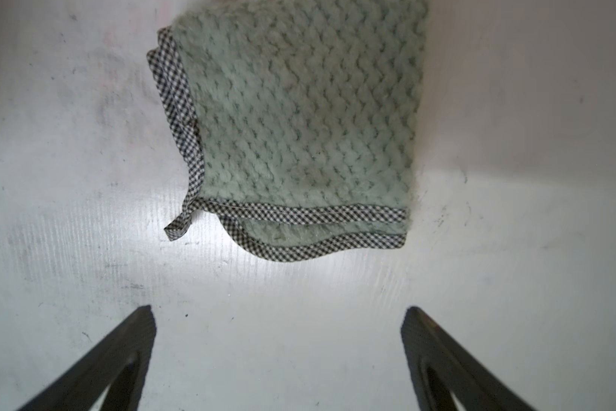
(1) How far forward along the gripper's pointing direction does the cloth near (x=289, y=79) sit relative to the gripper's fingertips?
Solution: 6.3 cm.
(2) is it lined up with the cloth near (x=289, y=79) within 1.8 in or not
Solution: No.
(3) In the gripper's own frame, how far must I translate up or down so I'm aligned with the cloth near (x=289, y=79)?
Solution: Up 7.5 cm.
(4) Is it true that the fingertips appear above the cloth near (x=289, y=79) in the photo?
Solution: No.
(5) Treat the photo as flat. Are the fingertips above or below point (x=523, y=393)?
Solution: Above.
